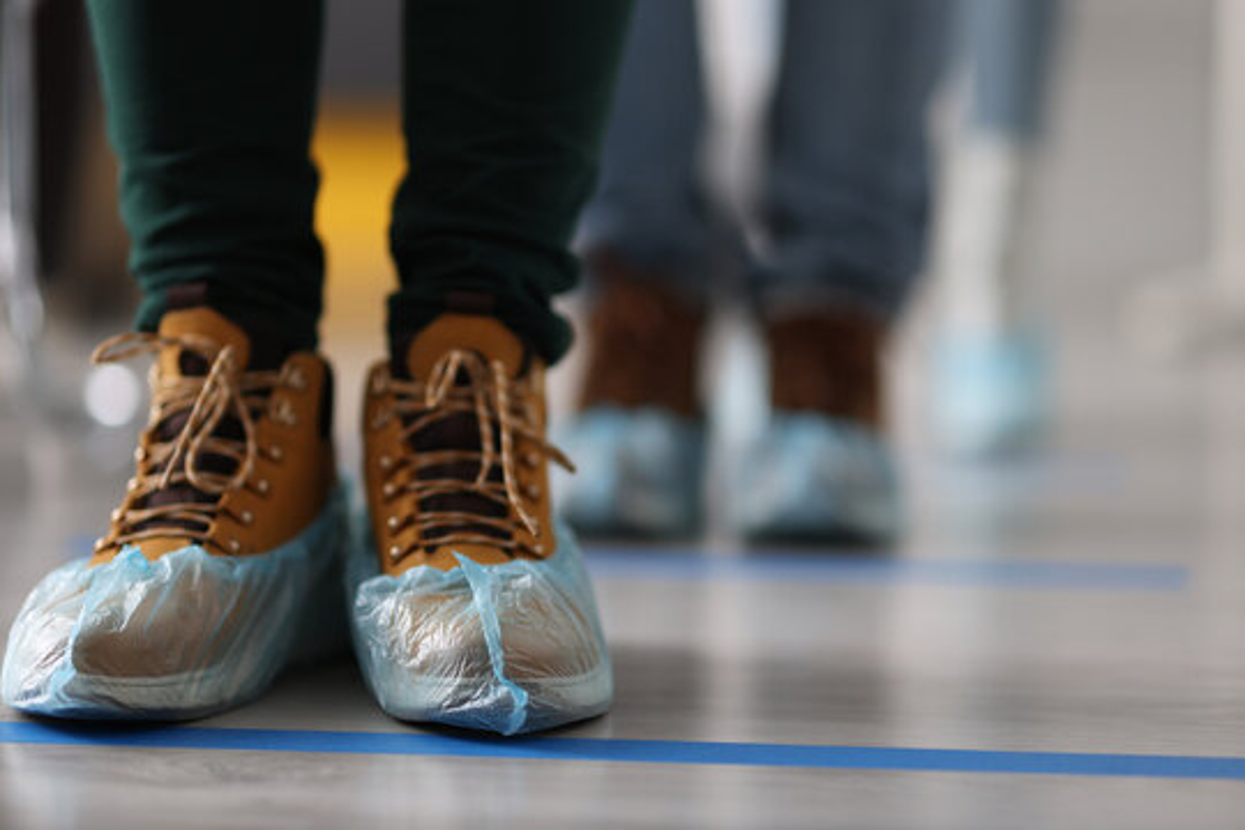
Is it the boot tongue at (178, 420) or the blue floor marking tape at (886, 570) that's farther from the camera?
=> the blue floor marking tape
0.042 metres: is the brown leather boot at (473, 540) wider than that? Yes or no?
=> yes
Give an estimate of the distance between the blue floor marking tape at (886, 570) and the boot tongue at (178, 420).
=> 0.556 metres
